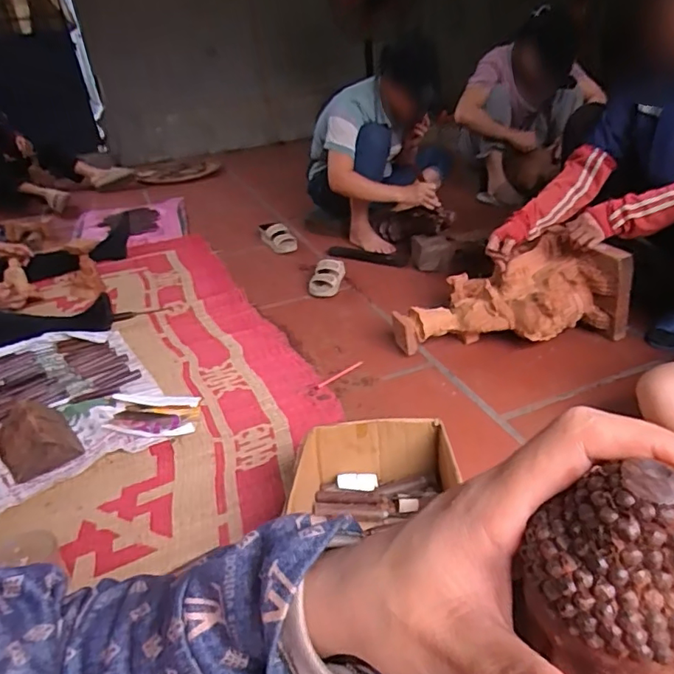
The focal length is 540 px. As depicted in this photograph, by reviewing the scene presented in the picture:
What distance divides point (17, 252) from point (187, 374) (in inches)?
29.92

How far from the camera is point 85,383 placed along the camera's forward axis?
1.27 metres

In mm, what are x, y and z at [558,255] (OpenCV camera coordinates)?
(543, -200, 1313)

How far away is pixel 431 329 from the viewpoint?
1.26m

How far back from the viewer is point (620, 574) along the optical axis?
0.438ft

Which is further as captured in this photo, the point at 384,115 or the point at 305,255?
the point at 305,255

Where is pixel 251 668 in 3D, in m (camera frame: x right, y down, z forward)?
(-0.036, 0.139, 0.224)

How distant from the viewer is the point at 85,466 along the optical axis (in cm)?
104.2

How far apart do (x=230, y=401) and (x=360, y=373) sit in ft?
1.00

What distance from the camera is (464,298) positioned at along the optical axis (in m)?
1.38

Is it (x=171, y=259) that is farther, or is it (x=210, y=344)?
(x=171, y=259)

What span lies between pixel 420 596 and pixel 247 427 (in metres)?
0.99

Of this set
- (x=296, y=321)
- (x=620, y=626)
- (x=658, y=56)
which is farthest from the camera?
(x=296, y=321)

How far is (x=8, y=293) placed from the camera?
1.54m

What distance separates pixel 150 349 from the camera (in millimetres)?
1403

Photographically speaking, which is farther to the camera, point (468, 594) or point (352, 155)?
point (352, 155)

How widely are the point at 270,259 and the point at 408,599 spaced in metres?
1.76

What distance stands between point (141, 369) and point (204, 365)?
151 mm

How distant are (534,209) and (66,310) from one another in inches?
54.58

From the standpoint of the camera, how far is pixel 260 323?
1.48 metres

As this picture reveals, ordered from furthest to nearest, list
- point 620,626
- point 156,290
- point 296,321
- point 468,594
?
point 156,290, point 296,321, point 468,594, point 620,626

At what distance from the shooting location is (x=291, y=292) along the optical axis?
64.18 inches

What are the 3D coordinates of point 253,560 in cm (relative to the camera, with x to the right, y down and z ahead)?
(-3.7, 9.8, 23.6)
